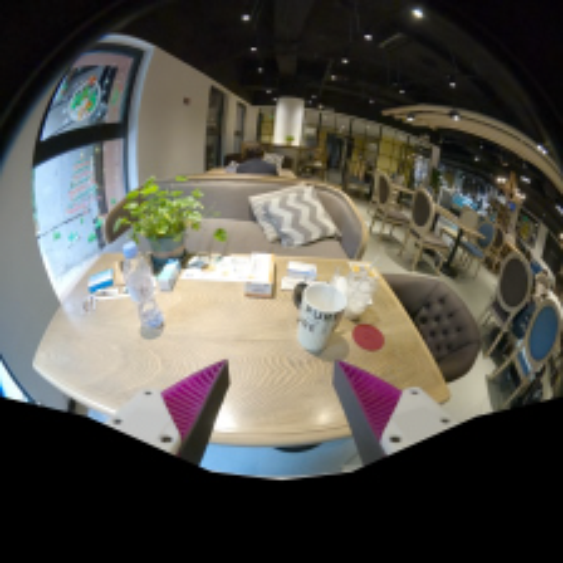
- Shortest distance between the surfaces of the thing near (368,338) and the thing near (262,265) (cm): 24.3
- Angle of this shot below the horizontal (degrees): 36
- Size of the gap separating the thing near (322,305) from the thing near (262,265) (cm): 9.6
